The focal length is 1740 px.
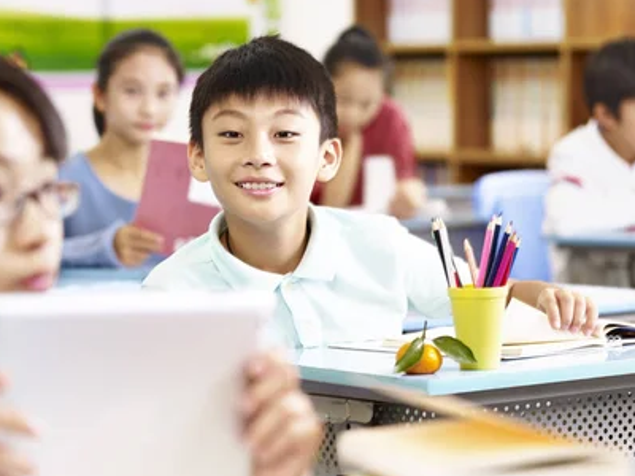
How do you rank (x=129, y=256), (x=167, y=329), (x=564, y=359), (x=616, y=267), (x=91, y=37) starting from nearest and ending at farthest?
(x=167, y=329) → (x=564, y=359) → (x=129, y=256) → (x=616, y=267) → (x=91, y=37)

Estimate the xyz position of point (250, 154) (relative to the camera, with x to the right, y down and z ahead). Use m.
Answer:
(-0.10, -0.13, 2.65)

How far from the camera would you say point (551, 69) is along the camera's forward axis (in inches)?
279

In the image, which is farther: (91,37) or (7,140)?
(91,37)

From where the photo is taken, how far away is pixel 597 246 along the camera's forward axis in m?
4.81

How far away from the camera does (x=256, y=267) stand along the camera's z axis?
271 centimetres

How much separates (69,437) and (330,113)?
5.36 ft

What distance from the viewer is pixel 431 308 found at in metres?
2.86

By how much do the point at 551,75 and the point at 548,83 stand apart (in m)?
0.04

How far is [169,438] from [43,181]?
0.80 ft

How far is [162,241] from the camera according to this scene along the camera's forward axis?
12.8ft

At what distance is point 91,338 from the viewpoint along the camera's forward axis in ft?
3.99

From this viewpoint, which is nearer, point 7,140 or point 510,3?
point 7,140

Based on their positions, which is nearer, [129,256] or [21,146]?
[21,146]

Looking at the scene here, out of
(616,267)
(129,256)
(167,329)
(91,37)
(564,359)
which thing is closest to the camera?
(167,329)

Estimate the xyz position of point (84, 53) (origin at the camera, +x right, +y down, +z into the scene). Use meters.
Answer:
(-0.87, -0.69, 6.44)

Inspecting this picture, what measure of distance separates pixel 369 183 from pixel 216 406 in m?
4.36

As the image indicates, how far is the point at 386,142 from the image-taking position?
19.9 feet

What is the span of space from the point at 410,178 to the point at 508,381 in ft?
12.7

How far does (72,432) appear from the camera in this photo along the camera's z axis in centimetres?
123

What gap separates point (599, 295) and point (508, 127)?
381 centimetres

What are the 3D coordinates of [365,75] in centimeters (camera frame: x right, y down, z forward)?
(16, -54, 578)

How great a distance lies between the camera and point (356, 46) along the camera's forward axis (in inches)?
226
